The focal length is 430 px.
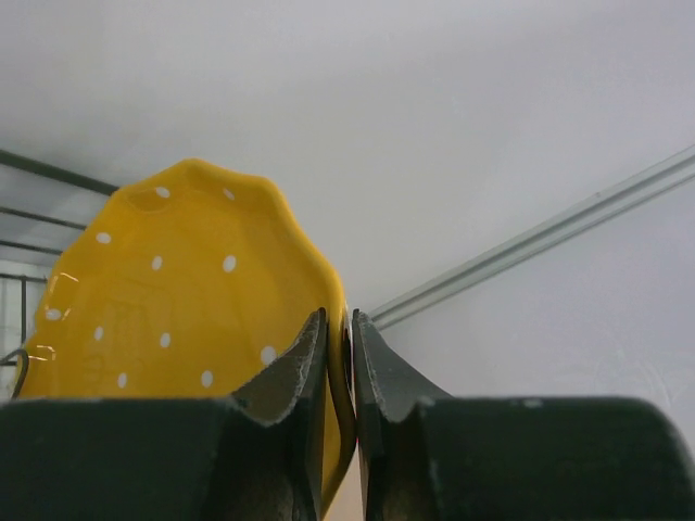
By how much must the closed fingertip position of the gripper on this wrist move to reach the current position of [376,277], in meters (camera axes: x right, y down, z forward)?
(0.042, 0.000, 0.411)

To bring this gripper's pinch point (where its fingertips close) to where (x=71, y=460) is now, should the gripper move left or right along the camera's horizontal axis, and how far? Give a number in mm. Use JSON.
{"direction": "left", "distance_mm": 18}

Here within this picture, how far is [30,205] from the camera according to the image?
0.258m

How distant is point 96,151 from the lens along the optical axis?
24.2 cm

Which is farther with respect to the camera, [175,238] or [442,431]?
[175,238]

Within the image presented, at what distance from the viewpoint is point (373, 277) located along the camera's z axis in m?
0.556

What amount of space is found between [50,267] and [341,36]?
0.870 ft

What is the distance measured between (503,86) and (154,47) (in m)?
0.222

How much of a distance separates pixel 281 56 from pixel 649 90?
315 mm

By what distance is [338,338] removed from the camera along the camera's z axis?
0.124 metres

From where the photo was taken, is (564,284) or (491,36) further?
(564,284)

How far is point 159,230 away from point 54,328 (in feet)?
0.299

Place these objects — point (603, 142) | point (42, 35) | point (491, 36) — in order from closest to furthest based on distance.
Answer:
point (42, 35), point (491, 36), point (603, 142)

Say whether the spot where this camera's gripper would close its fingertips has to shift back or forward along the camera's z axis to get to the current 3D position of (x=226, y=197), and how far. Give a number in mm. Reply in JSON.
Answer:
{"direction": "forward", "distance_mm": 46}

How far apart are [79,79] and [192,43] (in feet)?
0.187

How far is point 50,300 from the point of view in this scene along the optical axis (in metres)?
0.238

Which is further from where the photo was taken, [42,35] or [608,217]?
[608,217]

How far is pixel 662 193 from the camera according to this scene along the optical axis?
1.662ft

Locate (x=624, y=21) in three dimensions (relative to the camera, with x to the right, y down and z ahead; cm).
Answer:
(18.0, -15.5, 27.0)

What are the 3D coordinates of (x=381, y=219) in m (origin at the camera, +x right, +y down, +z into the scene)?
(0.036, -0.041, 0.420)

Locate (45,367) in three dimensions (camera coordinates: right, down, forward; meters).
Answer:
(-0.170, 0.060, 0.237)

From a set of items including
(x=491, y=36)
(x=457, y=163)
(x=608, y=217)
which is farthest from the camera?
(x=608, y=217)

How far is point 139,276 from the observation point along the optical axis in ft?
0.726

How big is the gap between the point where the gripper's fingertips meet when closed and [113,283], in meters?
0.148

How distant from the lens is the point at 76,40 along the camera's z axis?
0.186 metres

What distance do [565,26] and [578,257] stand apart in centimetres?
36.1

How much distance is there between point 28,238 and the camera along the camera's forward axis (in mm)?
280
